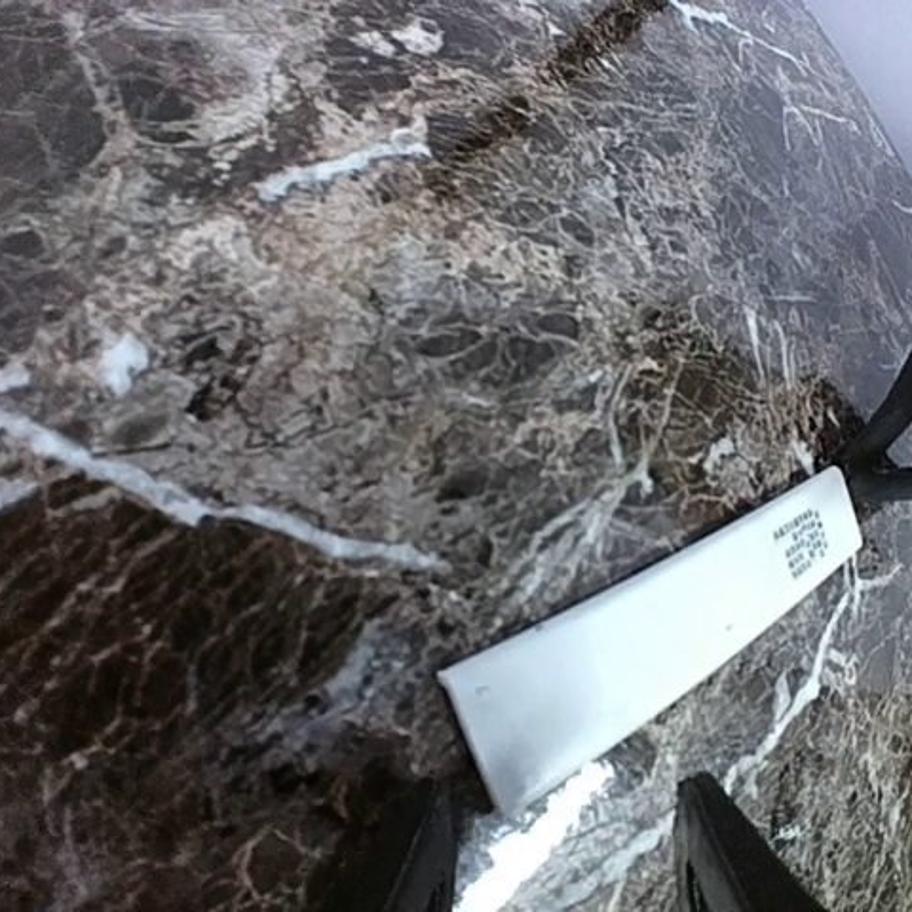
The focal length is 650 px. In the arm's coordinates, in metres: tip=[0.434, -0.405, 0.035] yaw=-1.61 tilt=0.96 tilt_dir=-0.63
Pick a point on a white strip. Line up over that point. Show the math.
White strip: pixel (555, 694)
Going straight down, the gripper lands at: (514, 792)
Offset right in the picture ≈ 0.008 m
Offset up in the picture ≈ 0.017 m
Picture right, in the arm's axes = (cos(yaw), sin(yaw)) = (cos(-1.61), sin(-1.61)) = (-0.039, -0.999)
Picture up, in the arm's axes = (-sin(yaw), cos(yaw)) = (0.999, -0.039)
Move = offset right × picture right + offset up × picture up = 0.008 × (-0.039, -0.999) + 0.017 × (0.999, -0.039) = (0.017, -0.009) m
Goal = tip + move = (0.434, -0.405) + (0.017, -0.009) = (0.451, -0.414) m
Distance to move = √(0.017² + (-0.009)²) = 0.019 m
Lined up before moving (within 0.02 m)? 0.019 < 0.02, so yes
